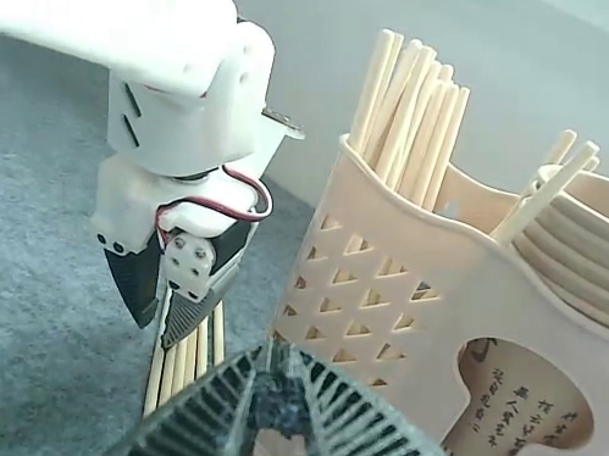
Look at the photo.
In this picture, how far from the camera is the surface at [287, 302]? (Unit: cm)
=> 24.3cm
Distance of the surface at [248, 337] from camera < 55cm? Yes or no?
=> yes
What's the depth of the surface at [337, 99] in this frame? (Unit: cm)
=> 51.5cm
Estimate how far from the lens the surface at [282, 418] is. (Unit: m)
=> 0.105m
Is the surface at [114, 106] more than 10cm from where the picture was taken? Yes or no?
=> yes
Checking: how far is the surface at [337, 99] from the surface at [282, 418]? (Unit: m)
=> 0.440m
